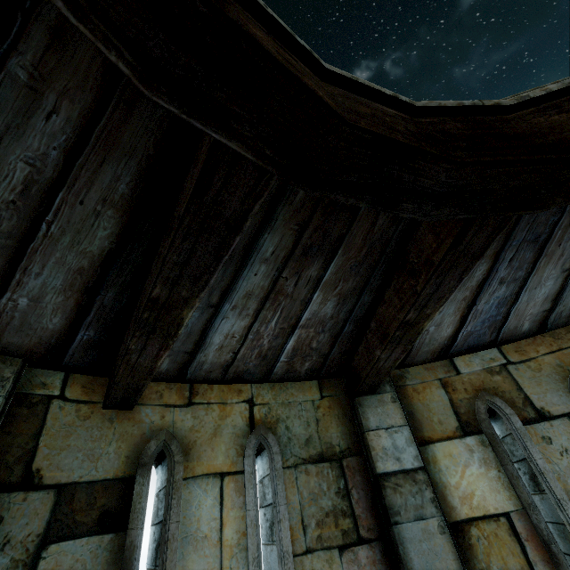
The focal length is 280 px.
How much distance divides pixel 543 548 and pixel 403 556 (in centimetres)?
120

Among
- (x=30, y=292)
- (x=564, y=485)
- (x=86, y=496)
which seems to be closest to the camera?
(x=30, y=292)

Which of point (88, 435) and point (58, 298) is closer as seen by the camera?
point (58, 298)

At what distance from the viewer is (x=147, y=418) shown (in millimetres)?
2582

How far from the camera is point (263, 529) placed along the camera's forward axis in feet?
9.10

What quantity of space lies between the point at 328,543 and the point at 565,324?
10.9ft

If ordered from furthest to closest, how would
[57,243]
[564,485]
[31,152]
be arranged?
[564,485] → [57,243] → [31,152]

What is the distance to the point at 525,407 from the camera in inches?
117

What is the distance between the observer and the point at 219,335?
7.54ft

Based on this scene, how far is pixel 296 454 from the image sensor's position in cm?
285

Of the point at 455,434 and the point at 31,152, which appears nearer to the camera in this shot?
the point at 31,152

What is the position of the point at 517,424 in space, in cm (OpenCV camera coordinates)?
(236, 141, 289)

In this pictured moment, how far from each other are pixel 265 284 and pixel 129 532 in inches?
80.9

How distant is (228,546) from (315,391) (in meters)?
1.56

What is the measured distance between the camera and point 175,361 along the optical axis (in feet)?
8.29

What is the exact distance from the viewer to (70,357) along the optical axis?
7.36 ft

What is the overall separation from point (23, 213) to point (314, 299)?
1669 millimetres

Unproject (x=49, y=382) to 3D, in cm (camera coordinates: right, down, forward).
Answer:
(-190, 79, 230)

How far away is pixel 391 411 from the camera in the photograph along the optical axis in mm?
3080

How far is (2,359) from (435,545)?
12.3 ft

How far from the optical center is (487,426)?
2.95 metres

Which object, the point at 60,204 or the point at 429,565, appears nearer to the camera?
the point at 60,204

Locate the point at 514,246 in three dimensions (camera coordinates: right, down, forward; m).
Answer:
(1.56, -0.26, 1.94)
